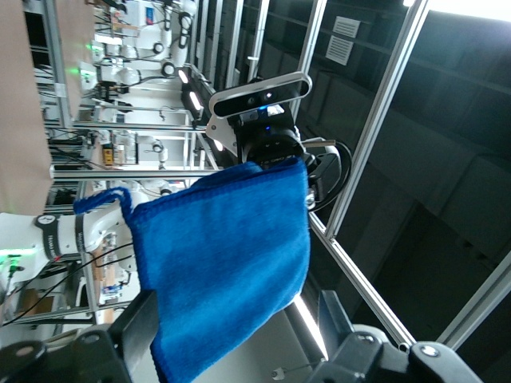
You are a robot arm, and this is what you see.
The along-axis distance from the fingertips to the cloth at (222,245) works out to 0.049 meters.
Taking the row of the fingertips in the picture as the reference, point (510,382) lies below it.
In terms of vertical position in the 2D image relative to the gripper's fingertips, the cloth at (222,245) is further up.
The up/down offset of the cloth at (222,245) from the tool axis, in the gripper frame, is 0.024 meters up.
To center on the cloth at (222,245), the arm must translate left.
